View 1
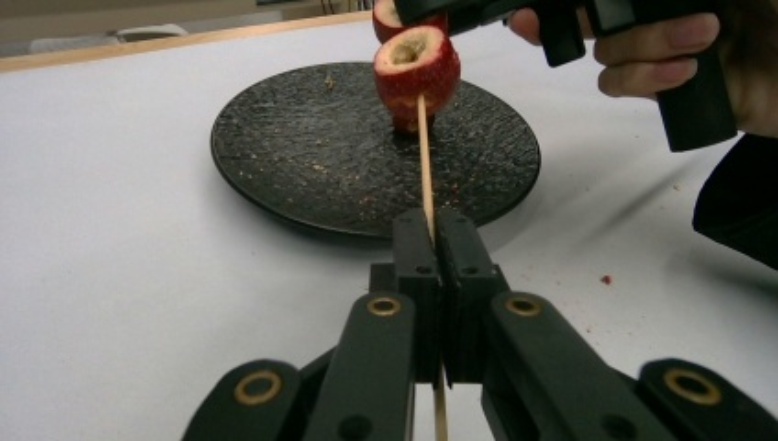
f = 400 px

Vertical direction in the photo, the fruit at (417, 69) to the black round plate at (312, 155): down.
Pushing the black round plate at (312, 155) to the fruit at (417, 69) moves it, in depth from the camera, closer
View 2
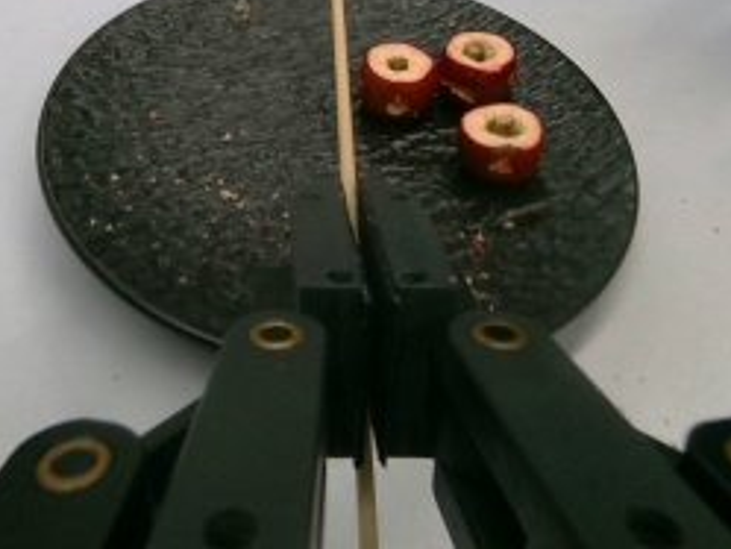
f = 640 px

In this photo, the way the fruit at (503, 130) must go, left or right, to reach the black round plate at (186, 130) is left.
